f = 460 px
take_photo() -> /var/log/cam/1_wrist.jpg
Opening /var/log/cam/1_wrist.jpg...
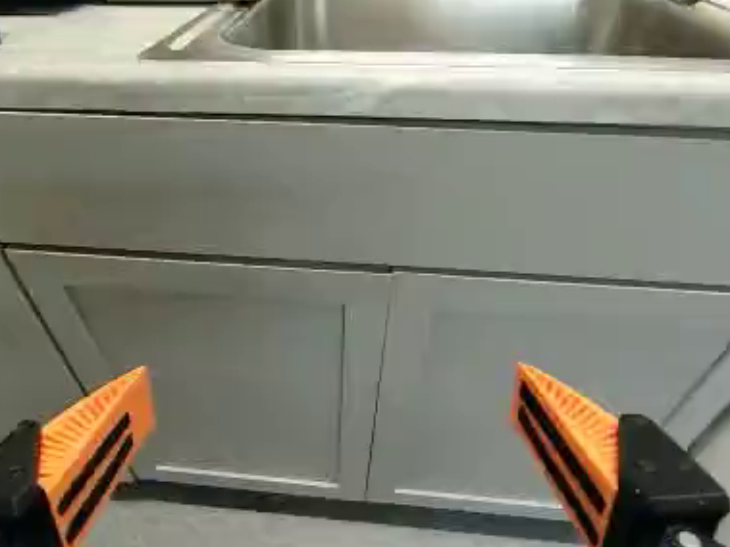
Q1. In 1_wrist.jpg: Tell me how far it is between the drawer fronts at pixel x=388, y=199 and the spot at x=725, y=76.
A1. Looks like 259 mm.

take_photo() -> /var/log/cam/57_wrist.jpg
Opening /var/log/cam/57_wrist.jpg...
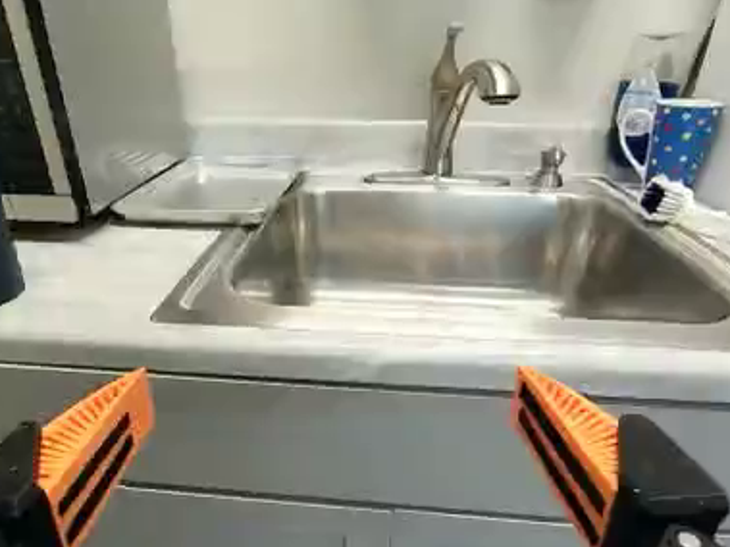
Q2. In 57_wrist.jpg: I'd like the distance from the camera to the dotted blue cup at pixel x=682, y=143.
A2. Estimated at 676 mm.

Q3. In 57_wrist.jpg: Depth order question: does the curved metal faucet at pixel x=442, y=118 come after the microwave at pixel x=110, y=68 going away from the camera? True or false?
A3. True

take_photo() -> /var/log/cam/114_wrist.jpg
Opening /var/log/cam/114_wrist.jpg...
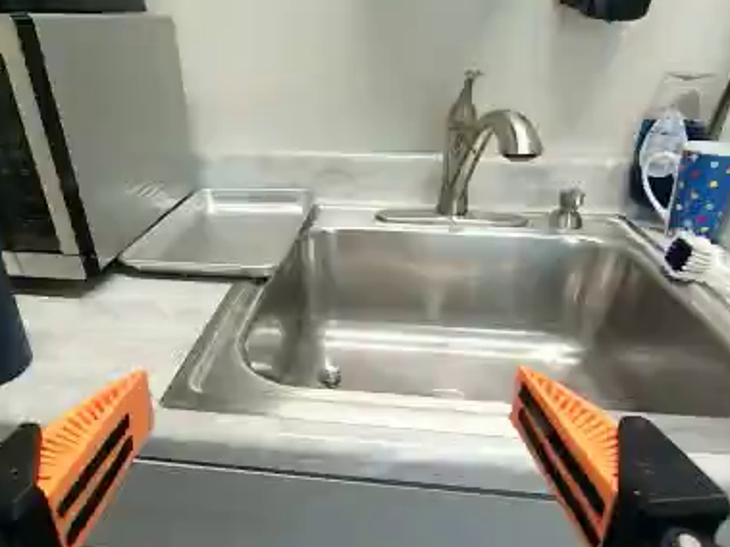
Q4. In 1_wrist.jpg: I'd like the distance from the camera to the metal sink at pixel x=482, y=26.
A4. It's roughly 685 mm from the lens.

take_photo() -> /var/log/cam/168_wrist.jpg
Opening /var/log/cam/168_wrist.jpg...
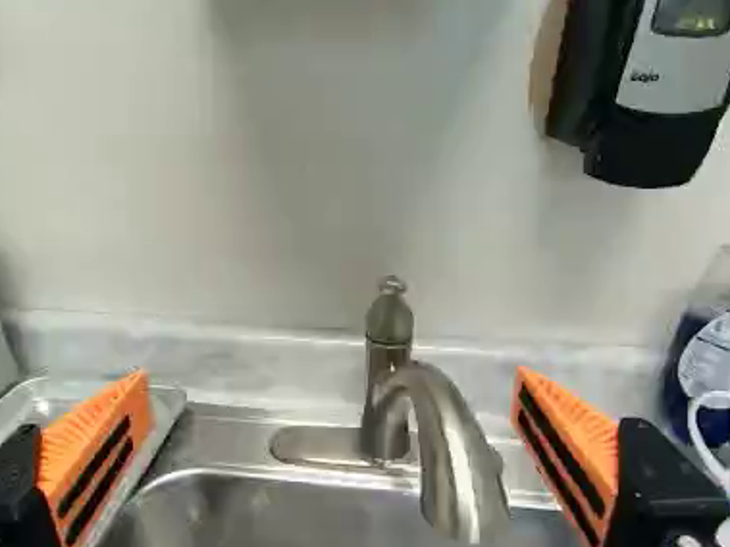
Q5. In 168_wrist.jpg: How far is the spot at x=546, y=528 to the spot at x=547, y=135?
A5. Roughly 380 mm in a straight line.

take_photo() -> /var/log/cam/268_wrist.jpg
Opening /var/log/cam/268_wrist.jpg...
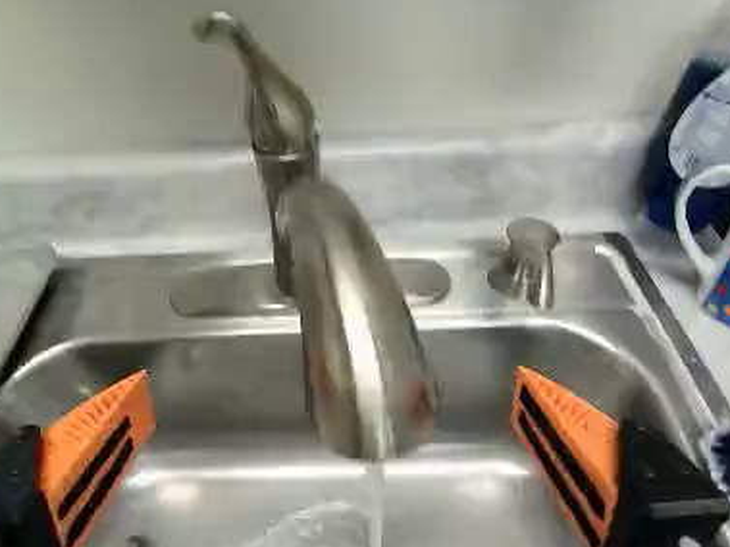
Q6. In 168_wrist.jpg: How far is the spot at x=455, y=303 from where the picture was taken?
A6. Somewhere near 537 mm.

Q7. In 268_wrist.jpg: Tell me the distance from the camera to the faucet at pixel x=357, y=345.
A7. About 160 mm from the camera.

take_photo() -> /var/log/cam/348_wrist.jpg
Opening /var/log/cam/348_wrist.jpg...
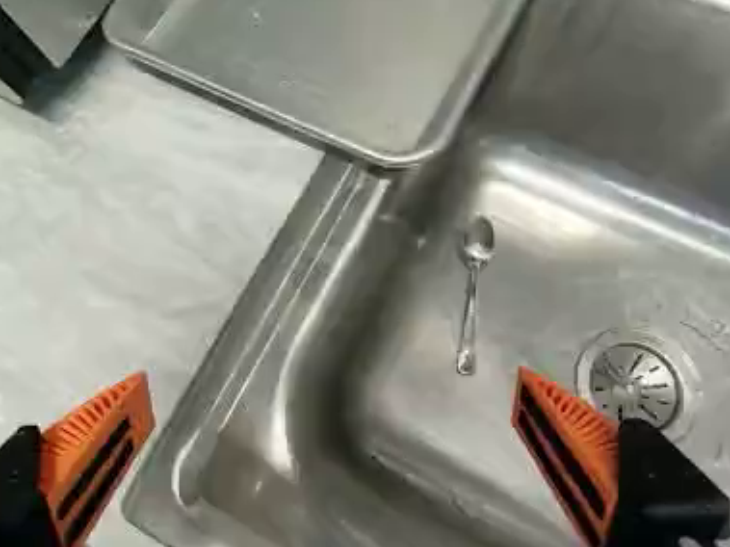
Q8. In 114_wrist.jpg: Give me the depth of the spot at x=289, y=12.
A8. Estimated at 713 mm.

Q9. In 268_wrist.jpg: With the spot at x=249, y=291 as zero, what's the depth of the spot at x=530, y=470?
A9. Depth difference is 64 mm.

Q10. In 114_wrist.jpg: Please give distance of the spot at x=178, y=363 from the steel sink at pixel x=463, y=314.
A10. Straight line: 472 mm.

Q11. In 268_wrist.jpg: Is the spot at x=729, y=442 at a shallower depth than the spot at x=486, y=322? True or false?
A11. True

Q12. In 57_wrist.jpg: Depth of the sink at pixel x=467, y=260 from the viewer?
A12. The depth is 761 mm.

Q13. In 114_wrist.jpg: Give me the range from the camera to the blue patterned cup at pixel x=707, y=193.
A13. Looks like 652 mm.

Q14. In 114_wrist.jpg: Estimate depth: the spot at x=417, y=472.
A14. 354 mm from the camera.

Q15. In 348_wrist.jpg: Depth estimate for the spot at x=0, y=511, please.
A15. Looks like 97 mm.

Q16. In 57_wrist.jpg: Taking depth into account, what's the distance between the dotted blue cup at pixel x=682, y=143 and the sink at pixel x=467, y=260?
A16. I get 338 mm.

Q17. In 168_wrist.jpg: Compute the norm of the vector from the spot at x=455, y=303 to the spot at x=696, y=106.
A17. 281 mm or so.

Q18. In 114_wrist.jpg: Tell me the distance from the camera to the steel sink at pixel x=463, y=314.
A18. The steel sink at pixel x=463, y=314 sits about 752 mm away.

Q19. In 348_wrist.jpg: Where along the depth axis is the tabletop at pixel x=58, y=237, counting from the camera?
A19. 252 mm.

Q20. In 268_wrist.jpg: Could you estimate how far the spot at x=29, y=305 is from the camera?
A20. Somewhere near 368 mm.

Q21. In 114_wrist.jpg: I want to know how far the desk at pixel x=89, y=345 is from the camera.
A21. 437 mm or so.

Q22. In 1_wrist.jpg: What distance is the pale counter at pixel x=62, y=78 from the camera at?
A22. It's roughly 344 mm from the lens.

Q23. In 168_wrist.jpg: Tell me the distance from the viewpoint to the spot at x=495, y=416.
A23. 547 mm, roughly.

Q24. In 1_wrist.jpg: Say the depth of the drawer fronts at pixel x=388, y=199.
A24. About 392 mm.

